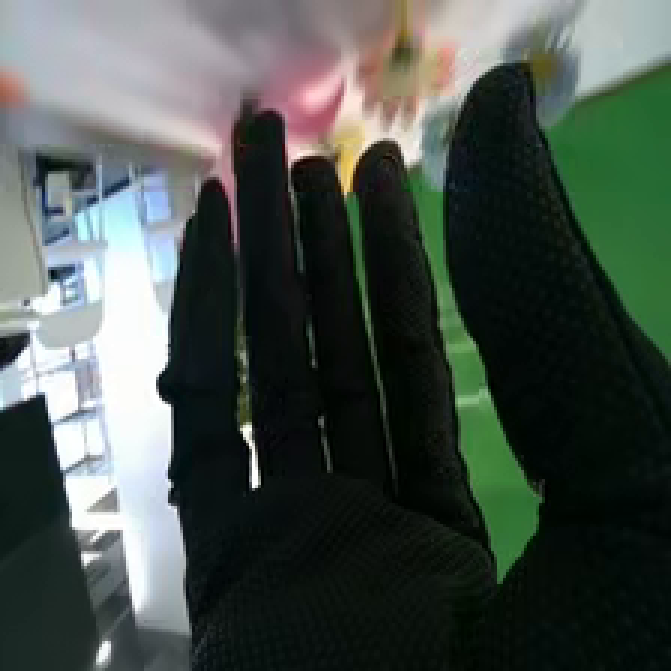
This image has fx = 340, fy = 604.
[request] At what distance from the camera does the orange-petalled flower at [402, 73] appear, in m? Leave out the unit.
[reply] 0.14
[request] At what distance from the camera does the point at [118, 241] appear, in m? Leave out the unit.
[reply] 2.97
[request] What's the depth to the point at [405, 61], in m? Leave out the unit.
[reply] 0.13
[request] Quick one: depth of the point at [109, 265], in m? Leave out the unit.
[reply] 3.01
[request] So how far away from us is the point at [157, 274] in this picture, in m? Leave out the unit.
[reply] 2.81
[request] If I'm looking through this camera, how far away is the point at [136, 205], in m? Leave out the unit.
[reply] 2.88
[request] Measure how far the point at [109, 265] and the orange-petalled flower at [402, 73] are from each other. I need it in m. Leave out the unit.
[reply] 3.57
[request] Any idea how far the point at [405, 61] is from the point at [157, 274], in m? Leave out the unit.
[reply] 3.10
